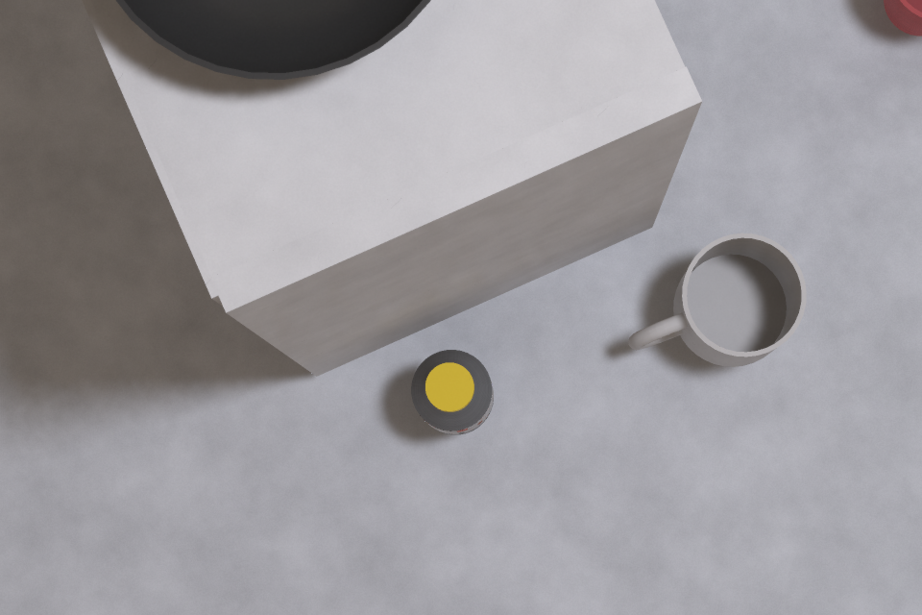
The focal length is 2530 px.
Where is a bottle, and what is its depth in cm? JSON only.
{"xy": [452, 392], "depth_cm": 155.5}
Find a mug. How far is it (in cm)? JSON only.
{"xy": [734, 302], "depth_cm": 166.5}
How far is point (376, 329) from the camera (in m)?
1.54
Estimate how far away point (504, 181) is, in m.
1.18
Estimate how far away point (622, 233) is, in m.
1.63
